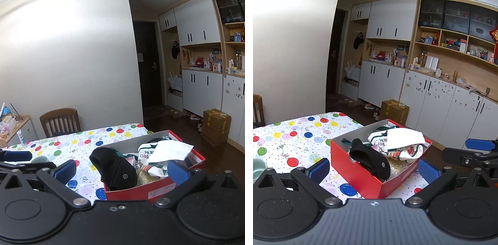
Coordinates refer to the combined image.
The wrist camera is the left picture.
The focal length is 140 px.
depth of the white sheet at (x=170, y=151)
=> Approximately 371 mm.
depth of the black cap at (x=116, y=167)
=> Approximately 349 mm.
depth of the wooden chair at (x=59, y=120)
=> Approximately 1440 mm.
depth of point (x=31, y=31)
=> Approximately 1032 mm.
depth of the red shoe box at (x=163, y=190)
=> Approximately 320 mm.
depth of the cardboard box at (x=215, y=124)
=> Approximately 1577 mm.
